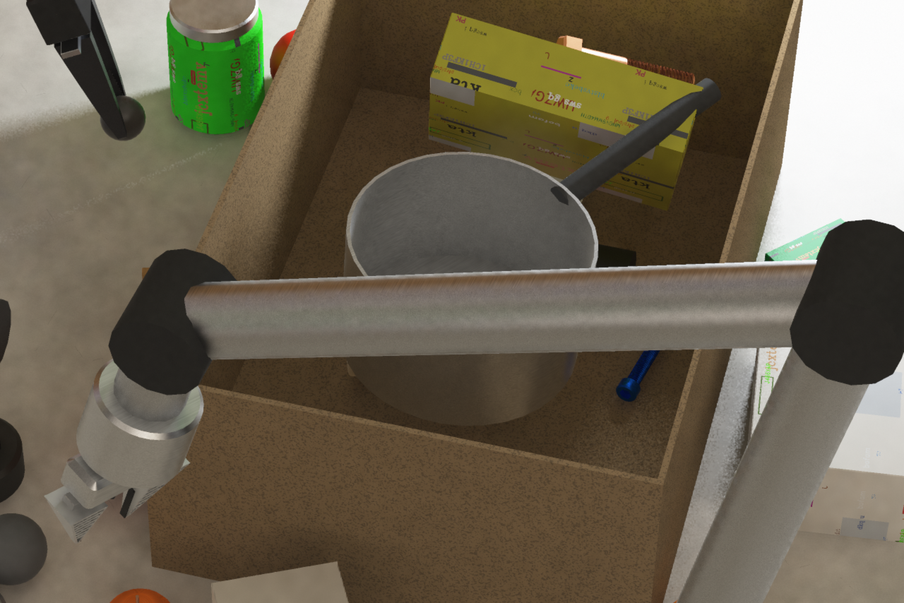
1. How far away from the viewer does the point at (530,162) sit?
2.71 m.
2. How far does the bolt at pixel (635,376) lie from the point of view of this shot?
2.63 m.
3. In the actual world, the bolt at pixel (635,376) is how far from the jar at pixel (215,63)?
0.48 m.
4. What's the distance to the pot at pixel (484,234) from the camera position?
2.60 m.
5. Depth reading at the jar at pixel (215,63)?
2.78 m.
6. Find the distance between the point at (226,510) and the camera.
2.42 m.
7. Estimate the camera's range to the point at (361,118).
2.87 m.
